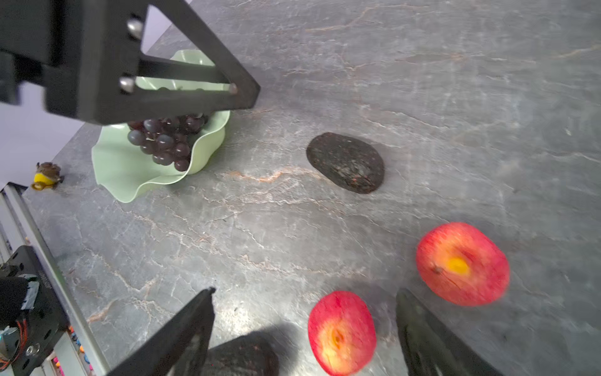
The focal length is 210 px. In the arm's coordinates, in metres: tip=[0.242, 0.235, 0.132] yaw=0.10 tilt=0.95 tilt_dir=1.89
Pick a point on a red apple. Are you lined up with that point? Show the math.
Red apple: at (462, 263)
Going straight down, the gripper lands at: (332, 296)
Error right in the picture ~ 0.092 m
Error up in the picture ~ 0.019 m
Picture right, in the arm's axes = (cos(yaw), sin(yaw)) = (cos(0.10), sin(0.10)) = (0.995, 0.100)
Picture up, in the arm's axes = (-sin(yaw), cos(yaw)) = (-0.100, 0.995)
Move = error right * picture right + error up * picture up = 0.092 * (0.995, 0.100) + 0.019 * (-0.100, 0.995) = (0.090, 0.028) m
Goal = tip + move = (0.242, 0.235) + (0.090, 0.028) = (0.332, 0.263) m
Distance to move = sqrt(0.090**2 + 0.028**2) = 0.094 m
Lined up (within 0.02 m)? 0.094 >= 0.02, so no
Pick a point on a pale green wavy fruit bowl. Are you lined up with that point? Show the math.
Pale green wavy fruit bowl: at (126, 170)
Going straight down, the gripper lands at: (332, 296)
Error right in the picture ~ -0.283 m
Error up in the picture ~ 0.151 m
Picture right, in the arm's axes = (cos(yaw), sin(yaw)) = (cos(0.10), sin(0.10)) = (0.995, 0.100)
Picture up, in the arm's axes = (-sin(yaw), cos(yaw)) = (-0.100, 0.995)
Move = error right * picture right + error up * picture up = -0.283 * (0.995, 0.100) + 0.151 * (-0.100, 0.995) = (-0.297, 0.122) m
Goal = tip + move = (0.242, 0.235) + (-0.297, 0.122) = (-0.055, 0.357) m
Distance to move = sqrt((-0.297)**2 + 0.122**2) = 0.321 m
Lined up (within 0.02 m)? 0.321 >= 0.02, so no
